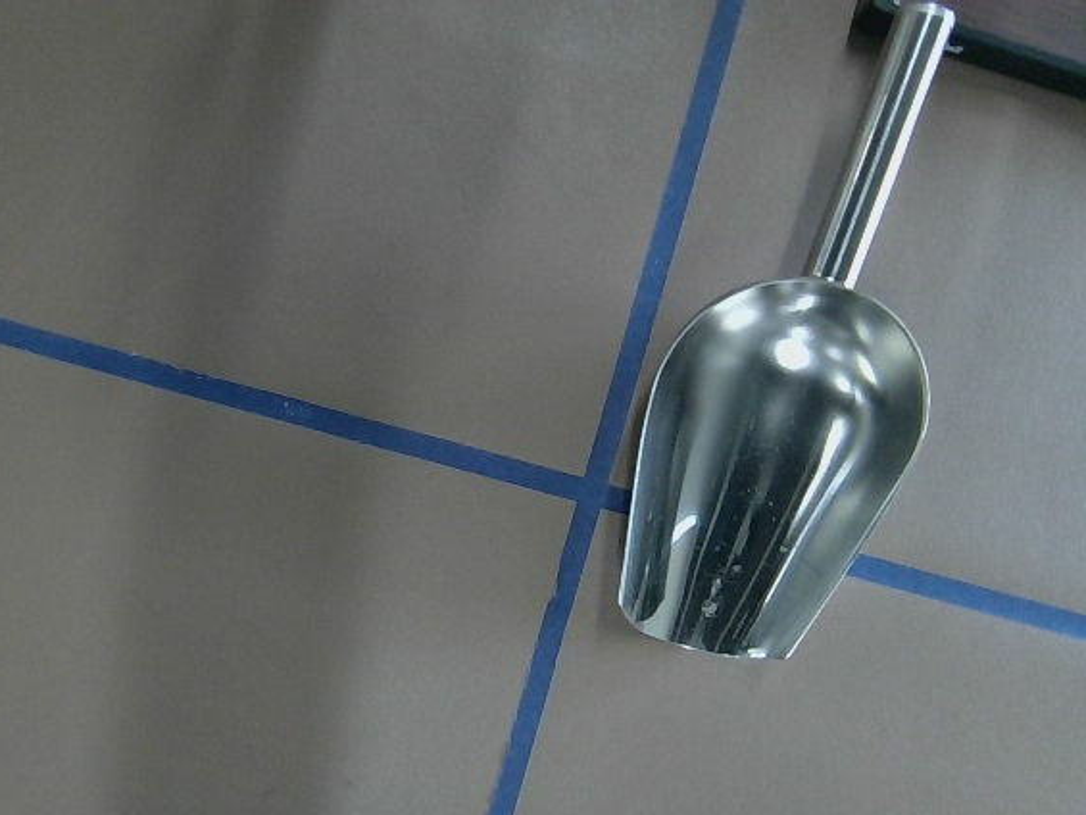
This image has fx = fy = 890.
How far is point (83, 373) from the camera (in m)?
0.347
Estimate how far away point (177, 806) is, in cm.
35.6
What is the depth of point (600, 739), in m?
0.358
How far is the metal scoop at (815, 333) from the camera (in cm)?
30.9
